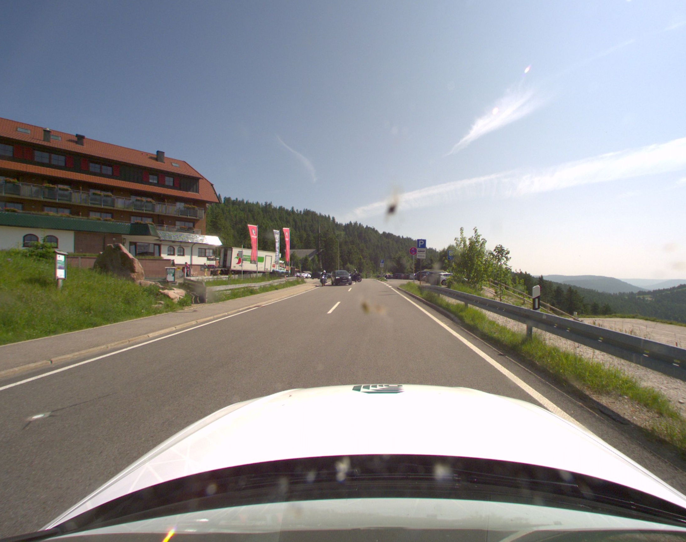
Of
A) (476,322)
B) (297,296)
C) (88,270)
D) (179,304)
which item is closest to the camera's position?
(476,322)

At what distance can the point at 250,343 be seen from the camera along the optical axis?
272 inches

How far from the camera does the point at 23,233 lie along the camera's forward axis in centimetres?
3149

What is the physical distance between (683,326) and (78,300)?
253 feet

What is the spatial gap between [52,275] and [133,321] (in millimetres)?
4858

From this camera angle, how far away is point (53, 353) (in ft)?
20.9

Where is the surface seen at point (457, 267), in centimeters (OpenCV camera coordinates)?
(896, -23, 2286)

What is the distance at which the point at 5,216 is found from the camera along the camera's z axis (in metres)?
30.6

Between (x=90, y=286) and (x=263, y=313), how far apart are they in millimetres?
6612

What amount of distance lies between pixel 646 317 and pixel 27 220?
314ft

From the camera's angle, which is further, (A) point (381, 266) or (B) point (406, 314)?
(A) point (381, 266)

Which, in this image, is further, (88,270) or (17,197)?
(17,197)

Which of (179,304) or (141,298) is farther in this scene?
(179,304)

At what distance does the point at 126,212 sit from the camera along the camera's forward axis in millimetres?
41738

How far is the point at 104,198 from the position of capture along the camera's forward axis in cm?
4428

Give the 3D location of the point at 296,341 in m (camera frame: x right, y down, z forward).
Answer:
(-0.96, 1.50, 6.75)

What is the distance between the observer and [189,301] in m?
14.2

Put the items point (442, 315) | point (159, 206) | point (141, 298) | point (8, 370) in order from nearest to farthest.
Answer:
point (8, 370) → point (442, 315) → point (141, 298) → point (159, 206)

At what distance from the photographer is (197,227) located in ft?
154

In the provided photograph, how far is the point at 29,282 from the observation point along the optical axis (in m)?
11.4

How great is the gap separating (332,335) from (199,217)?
4402cm

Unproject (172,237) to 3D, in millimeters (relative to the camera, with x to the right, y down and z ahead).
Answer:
(-21993, -4391, 42844)

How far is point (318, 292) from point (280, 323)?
13.4m
